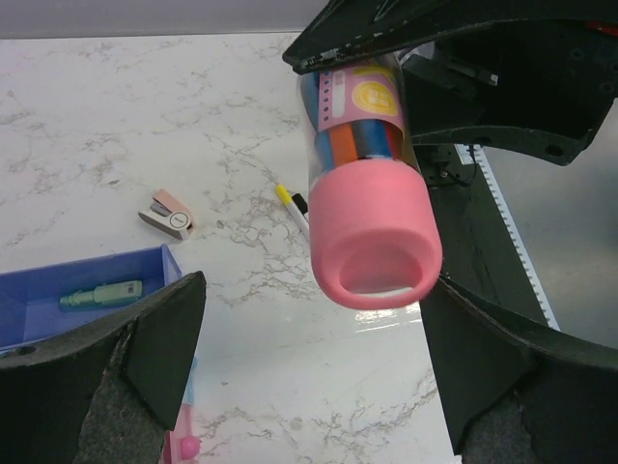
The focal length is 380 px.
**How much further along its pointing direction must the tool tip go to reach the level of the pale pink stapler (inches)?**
8.8

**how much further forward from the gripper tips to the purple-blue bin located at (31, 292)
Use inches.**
4.8

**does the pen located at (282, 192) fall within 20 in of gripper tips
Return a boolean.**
true

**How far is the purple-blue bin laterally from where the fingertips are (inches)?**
left 11.6

